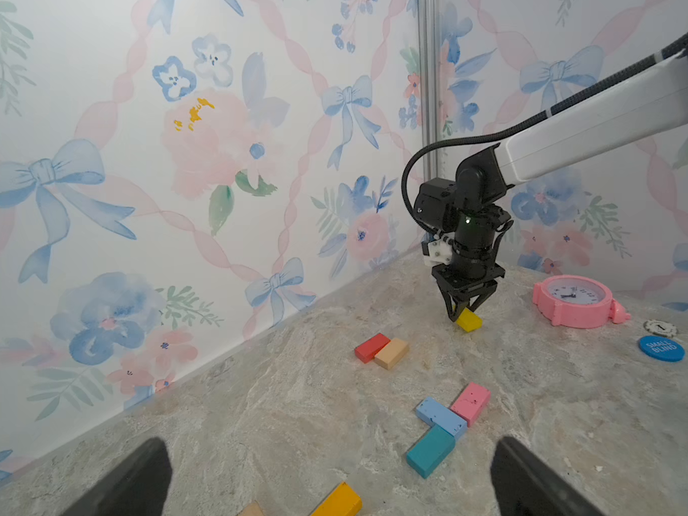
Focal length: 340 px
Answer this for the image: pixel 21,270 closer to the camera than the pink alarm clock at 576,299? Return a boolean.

true

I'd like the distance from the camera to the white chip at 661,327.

55.5 cm

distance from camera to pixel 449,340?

59.9 cm

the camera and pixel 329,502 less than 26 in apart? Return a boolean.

true

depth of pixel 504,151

43.1 cm

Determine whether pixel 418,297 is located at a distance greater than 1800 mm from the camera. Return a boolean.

false

